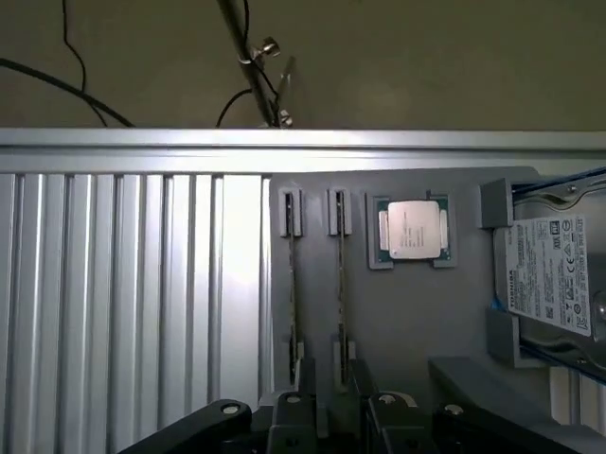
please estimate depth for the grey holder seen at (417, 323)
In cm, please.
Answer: 27.9 centimeters.
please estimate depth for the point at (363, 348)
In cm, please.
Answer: 27.8 centimeters.
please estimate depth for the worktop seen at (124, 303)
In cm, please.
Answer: 29.7 centimeters.
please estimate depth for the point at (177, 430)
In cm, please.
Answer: 8.3 centimeters.
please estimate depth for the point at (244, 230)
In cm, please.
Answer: 29.8 centimeters.
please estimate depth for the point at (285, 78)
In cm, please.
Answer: 115.5 centimeters.
